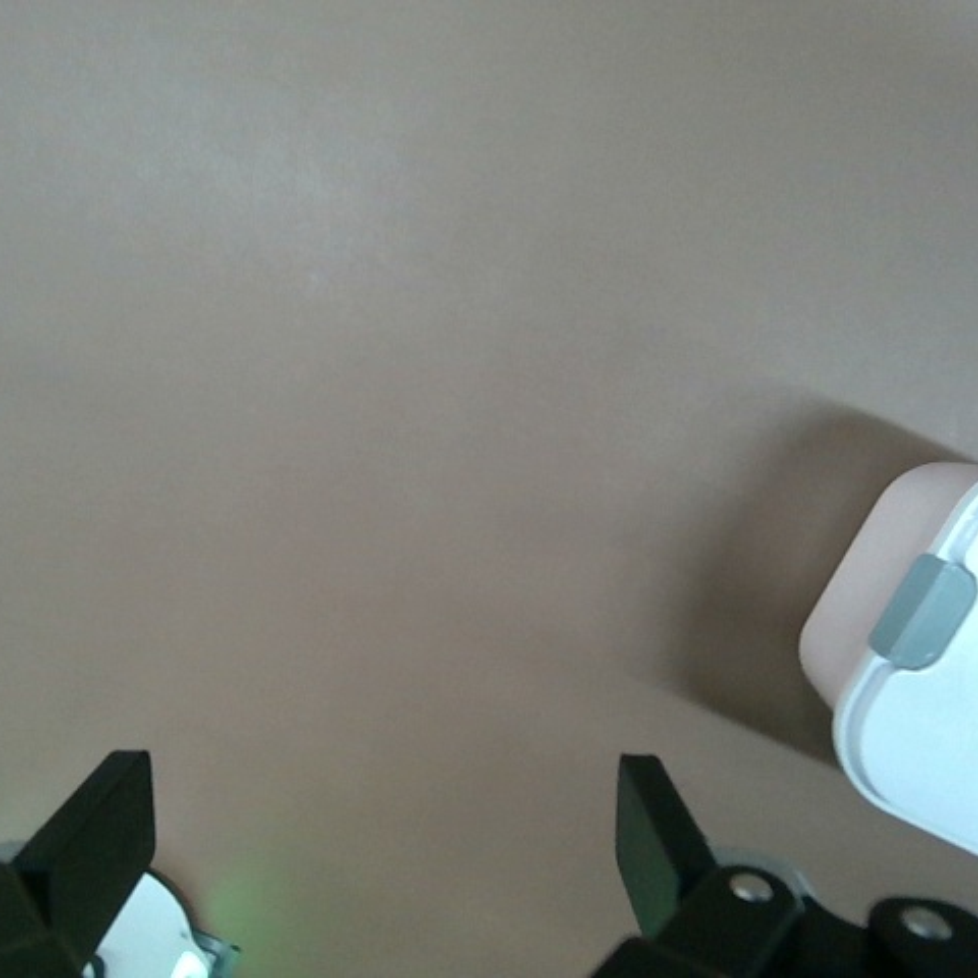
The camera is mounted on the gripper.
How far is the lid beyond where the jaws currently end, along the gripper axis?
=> Approx. 28.9 cm.
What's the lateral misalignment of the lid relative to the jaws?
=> 31.8 cm to the right.
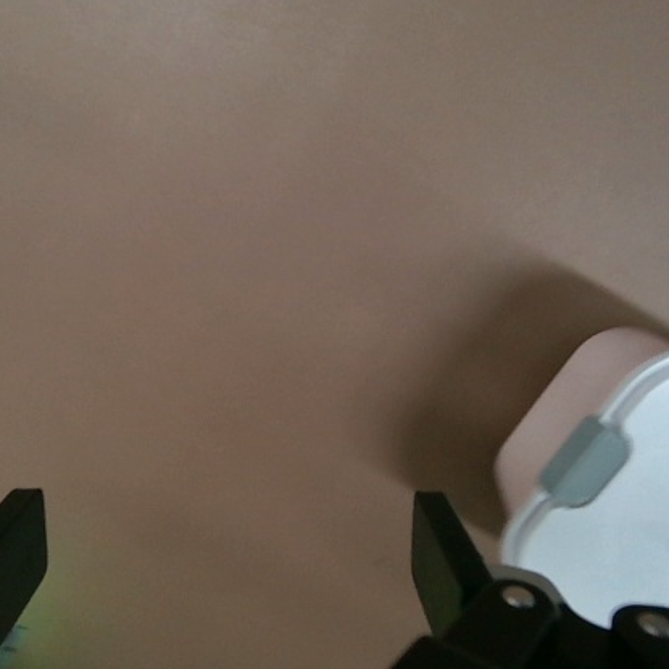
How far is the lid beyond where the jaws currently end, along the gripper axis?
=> Approx. 26.0 cm.
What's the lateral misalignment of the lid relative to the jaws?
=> 28.0 cm to the right.
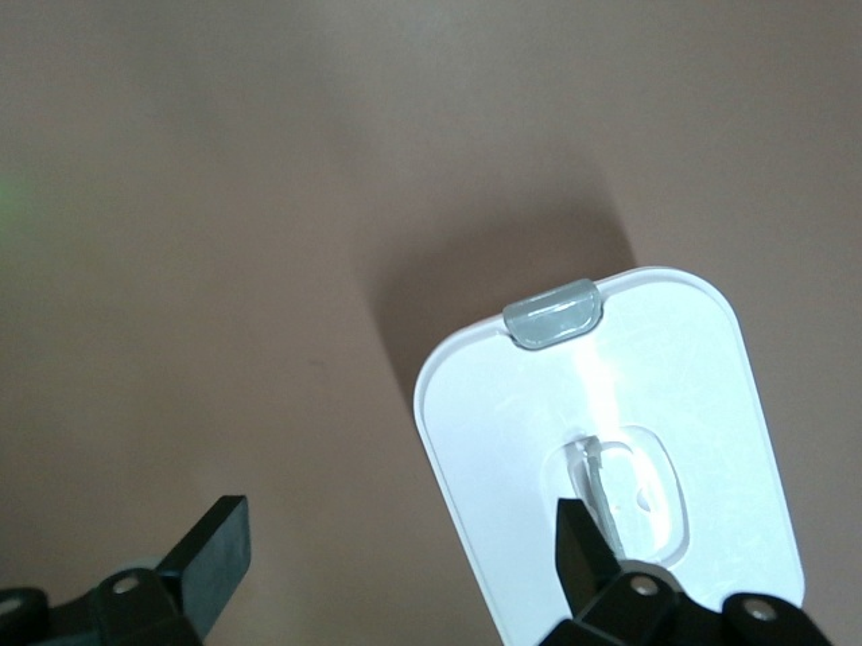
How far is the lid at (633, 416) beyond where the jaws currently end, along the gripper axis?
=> Approx. 21.0 cm.
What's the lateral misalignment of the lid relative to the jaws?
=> 15.3 cm to the right.
